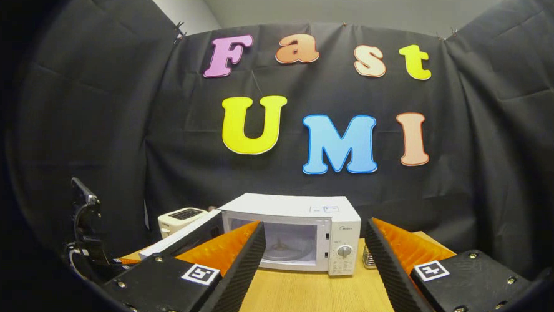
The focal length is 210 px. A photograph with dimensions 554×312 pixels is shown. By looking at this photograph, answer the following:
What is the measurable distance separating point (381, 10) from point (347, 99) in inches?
73.04

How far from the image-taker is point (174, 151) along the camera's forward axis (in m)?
0.979

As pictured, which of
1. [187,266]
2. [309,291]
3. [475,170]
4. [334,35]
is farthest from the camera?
[334,35]

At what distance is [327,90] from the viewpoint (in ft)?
2.947

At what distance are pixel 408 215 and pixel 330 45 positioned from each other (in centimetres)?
109.9

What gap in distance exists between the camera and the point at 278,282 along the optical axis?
1.571 feet

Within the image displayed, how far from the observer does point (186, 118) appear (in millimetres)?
989

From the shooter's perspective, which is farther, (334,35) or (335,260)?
(334,35)

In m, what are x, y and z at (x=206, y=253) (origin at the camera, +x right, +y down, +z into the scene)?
(-0.047, 0.069, 0.108)

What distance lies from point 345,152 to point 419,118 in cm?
45.5

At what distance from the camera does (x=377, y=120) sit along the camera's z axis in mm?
851

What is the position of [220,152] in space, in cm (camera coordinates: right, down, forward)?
(-27.4, -1.5, 94.3)

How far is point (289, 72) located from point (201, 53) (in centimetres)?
59.1

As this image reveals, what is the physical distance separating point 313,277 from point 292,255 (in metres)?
0.112

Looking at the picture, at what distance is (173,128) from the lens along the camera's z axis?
993 millimetres

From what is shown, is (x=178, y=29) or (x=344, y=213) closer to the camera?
(x=344, y=213)

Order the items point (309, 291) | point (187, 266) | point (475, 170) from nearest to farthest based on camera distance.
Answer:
point (187, 266), point (309, 291), point (475, 170)

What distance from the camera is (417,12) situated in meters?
1.235

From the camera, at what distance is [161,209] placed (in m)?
0.974

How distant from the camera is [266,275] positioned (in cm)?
51.5

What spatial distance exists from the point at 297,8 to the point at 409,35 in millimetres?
1643

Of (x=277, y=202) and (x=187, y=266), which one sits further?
(x=277, y=202)

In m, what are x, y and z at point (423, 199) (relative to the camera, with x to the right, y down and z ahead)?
(0.692, 0.266, 0.763)
